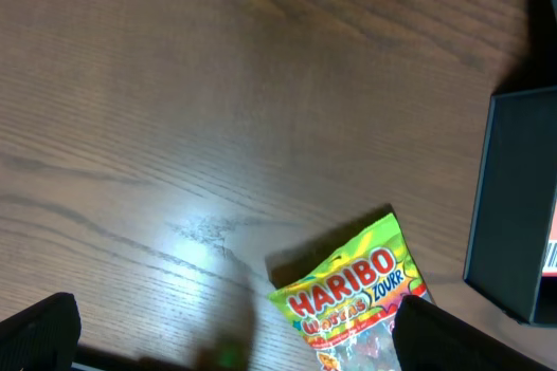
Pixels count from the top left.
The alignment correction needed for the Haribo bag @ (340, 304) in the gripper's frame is 0.102 metres to the right and 0.167 metres down.
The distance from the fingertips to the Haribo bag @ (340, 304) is 0.261 metres.
